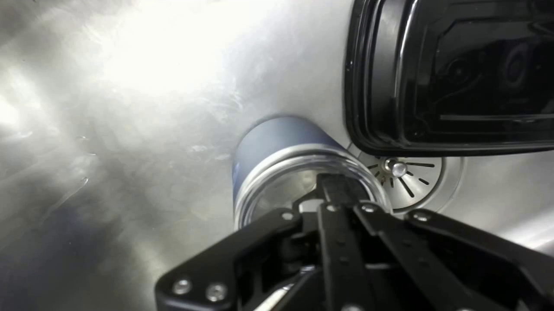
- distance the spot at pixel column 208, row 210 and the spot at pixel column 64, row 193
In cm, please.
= 11.8
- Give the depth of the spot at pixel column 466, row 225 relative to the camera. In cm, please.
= 11.6
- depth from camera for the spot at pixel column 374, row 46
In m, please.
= 0.243
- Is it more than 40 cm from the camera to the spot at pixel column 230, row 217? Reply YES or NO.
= NO
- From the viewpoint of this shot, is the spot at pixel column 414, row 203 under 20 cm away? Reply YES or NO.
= NO
